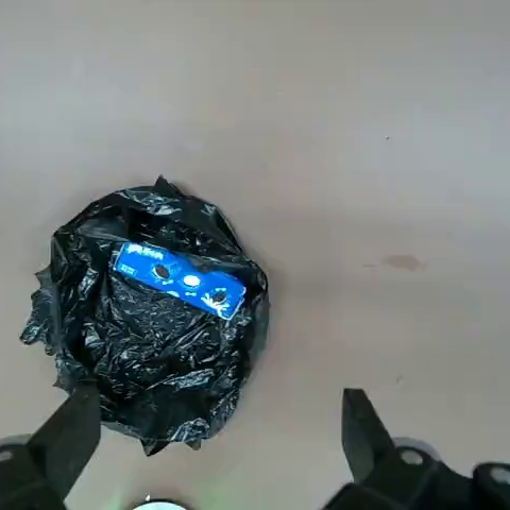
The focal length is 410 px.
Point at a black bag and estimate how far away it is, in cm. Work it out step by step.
Pixel: (153, 319)
Edge pixels: (56, 230), (244, 383)
Size in pixels = √((244 − 56)² + (383 − 230)²) = 242 px
True size ≈ 34.0 cm
Depth = focal length × true size ÷ size in pixels = 410 × 34.0 ÷ 242 = 57.6 cm
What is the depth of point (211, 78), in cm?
56.1
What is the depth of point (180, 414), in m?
0.608
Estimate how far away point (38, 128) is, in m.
0.554
